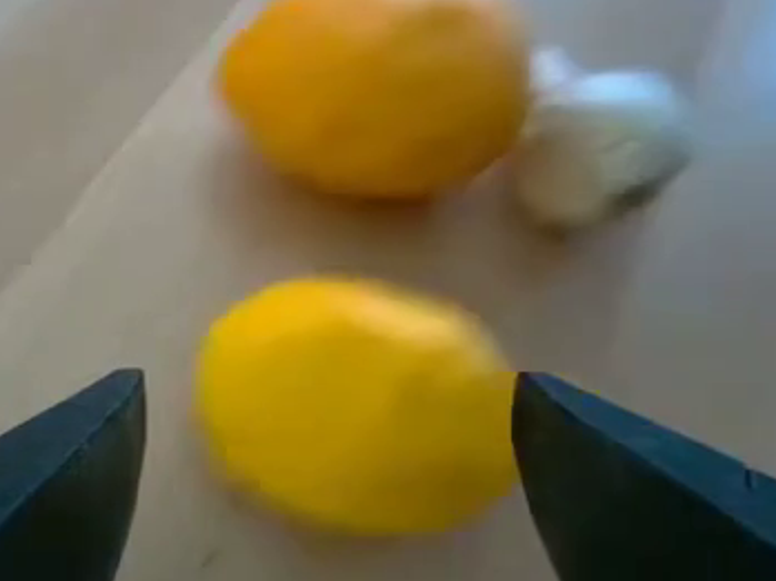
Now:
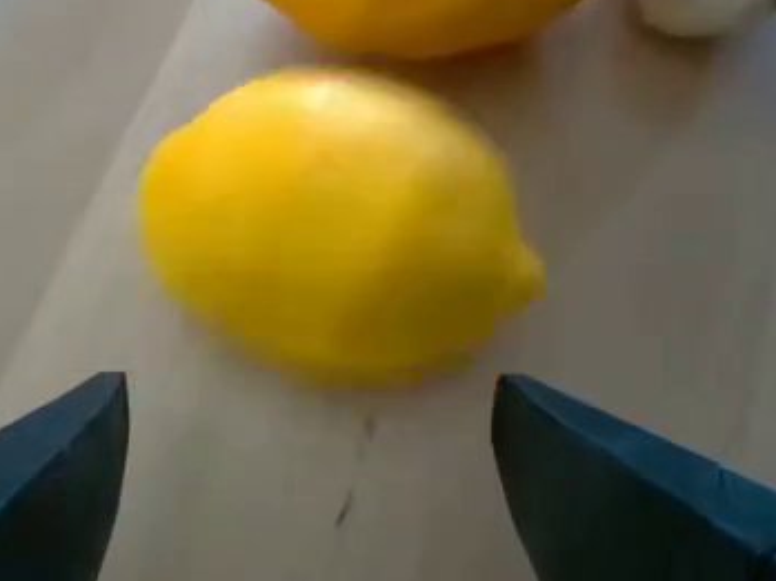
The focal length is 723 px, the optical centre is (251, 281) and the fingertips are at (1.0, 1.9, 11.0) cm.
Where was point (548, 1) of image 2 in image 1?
[450, 178]
